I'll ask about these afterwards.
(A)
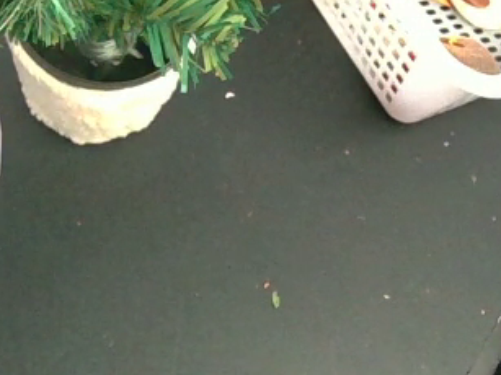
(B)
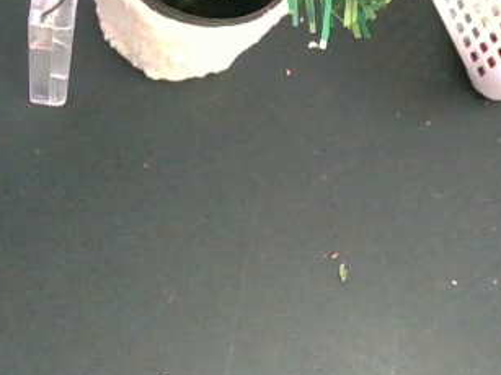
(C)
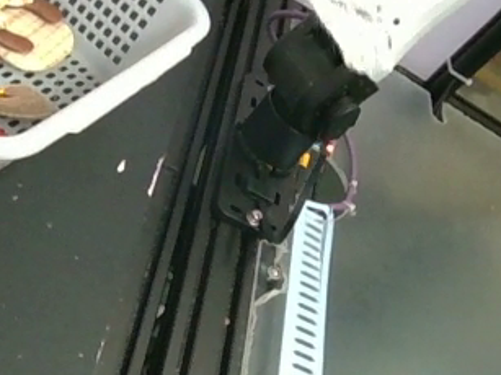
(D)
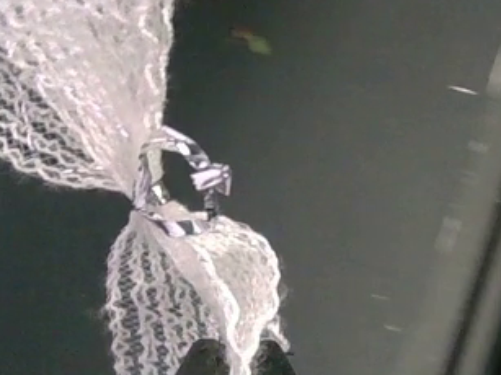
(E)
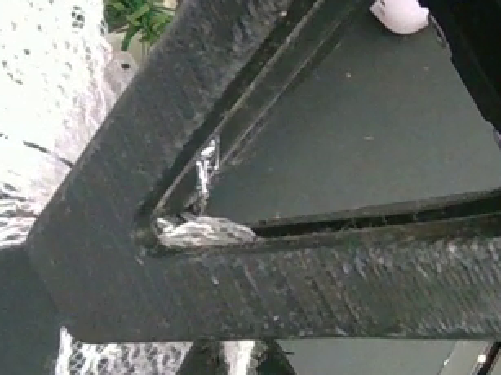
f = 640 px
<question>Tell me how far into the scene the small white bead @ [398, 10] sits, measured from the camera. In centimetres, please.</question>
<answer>40.3</answer>
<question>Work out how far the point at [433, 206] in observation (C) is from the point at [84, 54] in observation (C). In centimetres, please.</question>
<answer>41.3</answer>
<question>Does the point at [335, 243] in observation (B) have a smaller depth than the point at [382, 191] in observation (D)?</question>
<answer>No</answer>
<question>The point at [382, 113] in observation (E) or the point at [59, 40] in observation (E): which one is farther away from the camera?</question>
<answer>point at [382, 113] in observation (E)</answer>
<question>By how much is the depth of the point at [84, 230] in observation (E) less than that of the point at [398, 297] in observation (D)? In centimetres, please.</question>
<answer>21.6</answer>
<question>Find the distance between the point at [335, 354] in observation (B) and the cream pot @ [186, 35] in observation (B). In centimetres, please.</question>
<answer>17.6</answer>
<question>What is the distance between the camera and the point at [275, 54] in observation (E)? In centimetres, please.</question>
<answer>6.5</answer>
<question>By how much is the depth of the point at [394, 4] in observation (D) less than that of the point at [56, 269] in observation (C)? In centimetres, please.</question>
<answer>12.0</answer>
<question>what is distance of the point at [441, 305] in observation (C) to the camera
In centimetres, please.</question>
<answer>62.9</answer>
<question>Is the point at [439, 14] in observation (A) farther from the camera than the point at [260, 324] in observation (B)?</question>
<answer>Yes</answer>
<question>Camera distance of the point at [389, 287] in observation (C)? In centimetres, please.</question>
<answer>60.1</answer>
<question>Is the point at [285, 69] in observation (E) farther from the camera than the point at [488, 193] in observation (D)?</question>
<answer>No</answer>
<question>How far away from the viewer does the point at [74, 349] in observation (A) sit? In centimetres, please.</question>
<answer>32.7</answer>
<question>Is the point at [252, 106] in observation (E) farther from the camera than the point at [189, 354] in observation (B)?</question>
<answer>No</answer>
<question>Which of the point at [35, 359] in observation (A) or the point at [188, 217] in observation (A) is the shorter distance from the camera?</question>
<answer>point at [35, 359] in observation (A)</answer>
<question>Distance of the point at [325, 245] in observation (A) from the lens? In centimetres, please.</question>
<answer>39.3</answer>
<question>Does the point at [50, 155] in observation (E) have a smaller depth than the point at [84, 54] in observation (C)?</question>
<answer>Yes</answer>
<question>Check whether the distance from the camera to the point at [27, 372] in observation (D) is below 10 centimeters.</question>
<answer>No</answer>
